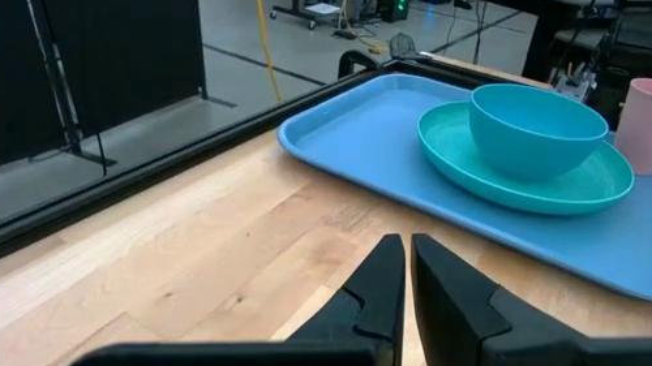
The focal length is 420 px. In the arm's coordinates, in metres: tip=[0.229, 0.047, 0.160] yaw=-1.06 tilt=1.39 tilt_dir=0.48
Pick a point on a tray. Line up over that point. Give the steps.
Tray: at (630, 246)
Spot straight below the gripper: below the image
Gap right in the image ≈ 0.273 m
Gap up in the image ≈ 0.229 m
Image right, in the arm's axes = (cos(yaw), sin(yaw)) = (cos(-1.06), sin(-1.06)) = (0.489, -0.872)
Image up, in the arm's axes = (-sin(yaw), cos(yaw)) = (0.872, 0.489)
Move = gap right × image right + gap up × image up = 0.273 × (0.489, -0.872) + 0.229 × (0.872, 0.489) = (0.333, -0.126) m
Target = tip + move = (0.229, 0.047) + (0.333, -0.126) = (0.562, -0.079) m
Length of the move = √(0.333² + (-0.126)²) = 0.356 m
Already lined up (within 0.02 m)? 0.356 ≥ 0.02, so no
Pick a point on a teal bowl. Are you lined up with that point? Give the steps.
Teal bowl: at (535, 137)
Spot straight below the gripper: below the image
Gap right in the image ≈ 0.171 m
Gap up in the image ≈ 0.288 m
Image right, in the arm's axes = (cos(yaw), sin(yaw)) = (cos(-1.06), sin(-1.06)) = (0.489, -0.872)
Image up, in the arm's axes = (-sin(yaw), cos(yaw)) = (0.872, 0.489)
Move = gap right × image right + gap up × image up = 0.171 × (0.489, -0.872) + 0.288 × (0.872, 0.489) = (0.335, -0.008) m
Target = tip + move = (0.229, 0.047) + (0.335, -0.008) = (0.564, 0.039) m
Length of the move = √(0.335² + (-0.008)²) = 0.335 m
Lined up (within 0.02 m)? 0.335 ≥ 0.02, so no
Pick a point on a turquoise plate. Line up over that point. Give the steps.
Turquoise plate: at (596, 184)
Spot straight below the gripper: below the image
Gap right in the image ≈ 0.278 m
Gap up in the image ≈ 0.321 m
Image right, in the arm's axes = (cos(yaw), sin(yaw)) = (cos(-1.06), sin(-1.06)) = (0.489, -0.872)
Image up, in the arm's axes = (-sin(yaw), cos(yaw)) = (0.872, 0.489)
Move = gap right × image right + gap up × image up = 0.278 × (0.489, -0.872) + 0.321 × (0.872, 0.489) = (0.416, -0.085) m
Target = tip + move = (0.229, 0.047) + (0.416, -0.085) = (0.645, -0.038) m
Length of the move = √(0.416² + (-0.085)²) = 0.425 m
Already lined up (within 0.02 m)? 0.425 ≥ 0.02, so no
